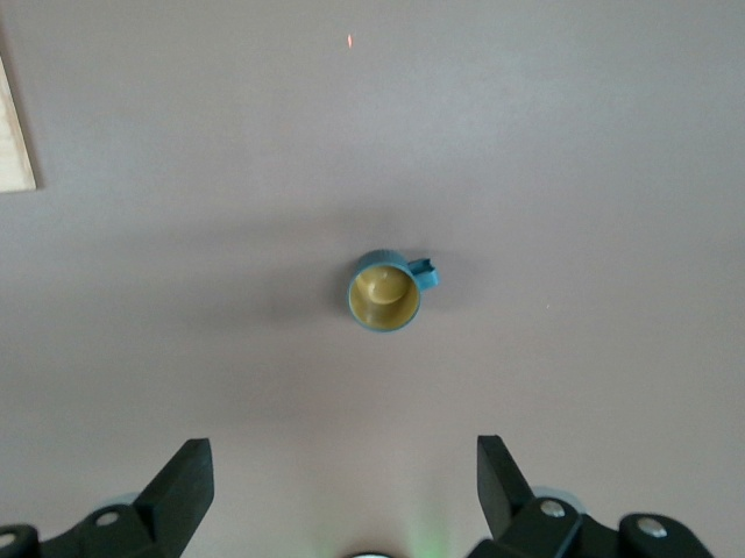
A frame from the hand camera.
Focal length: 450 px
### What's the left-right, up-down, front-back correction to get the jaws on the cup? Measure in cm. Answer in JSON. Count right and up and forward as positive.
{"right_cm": 3.0, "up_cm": 0.4, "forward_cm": 43.2}

